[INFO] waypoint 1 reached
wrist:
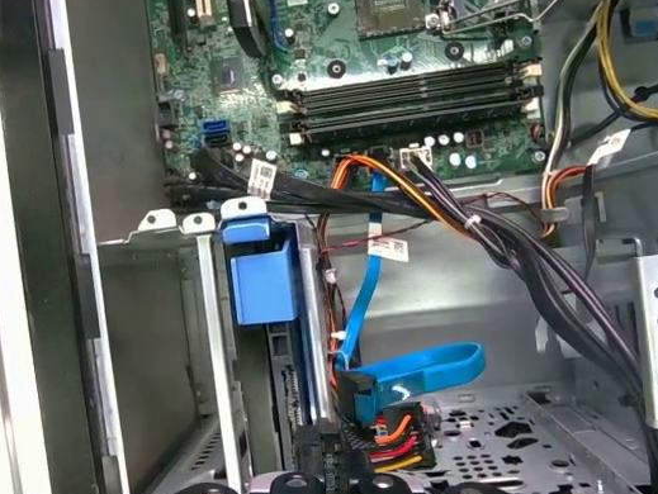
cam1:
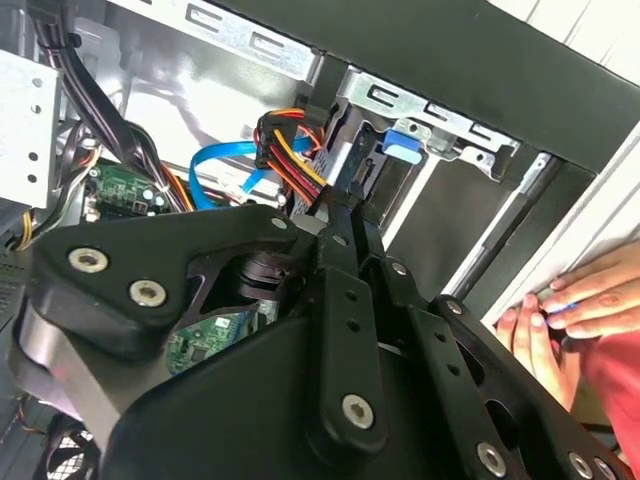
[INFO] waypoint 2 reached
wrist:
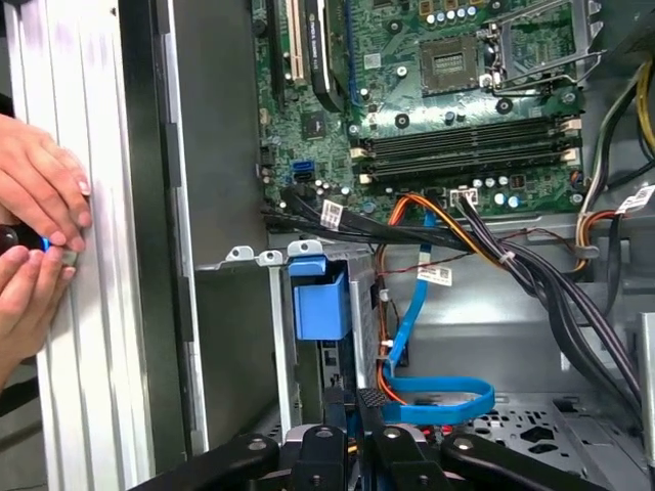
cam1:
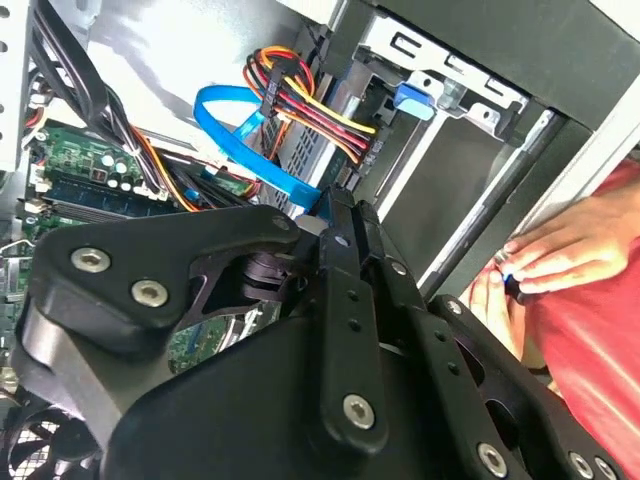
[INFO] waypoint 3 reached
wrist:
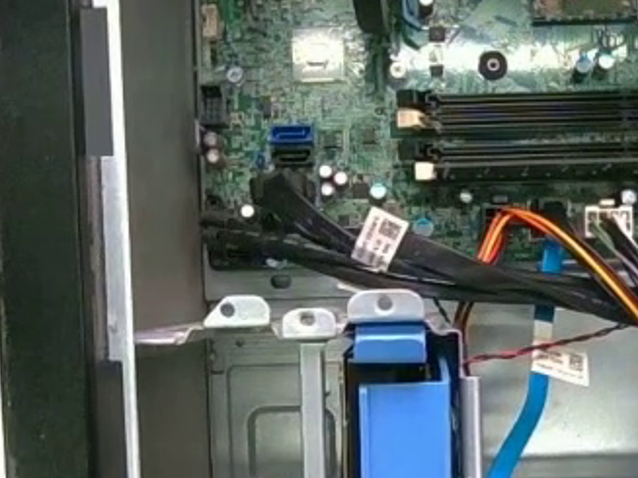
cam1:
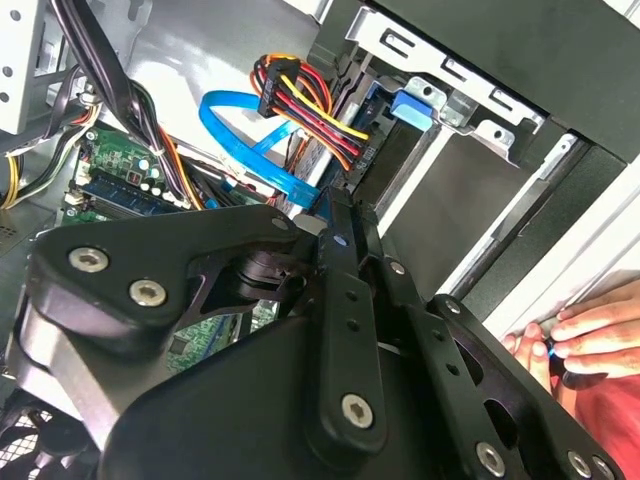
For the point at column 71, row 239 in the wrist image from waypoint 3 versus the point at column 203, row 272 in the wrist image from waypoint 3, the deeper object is the point at column 203, row 272 in the wrist image from waypoint 3.
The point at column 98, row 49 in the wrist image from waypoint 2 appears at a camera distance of 0.416 m.
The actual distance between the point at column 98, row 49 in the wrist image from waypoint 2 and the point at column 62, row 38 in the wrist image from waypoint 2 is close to 0.049 m.
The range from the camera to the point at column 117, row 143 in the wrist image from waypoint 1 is 0.259 m.
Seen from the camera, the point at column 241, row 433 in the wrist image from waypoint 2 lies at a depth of 0.269 m.
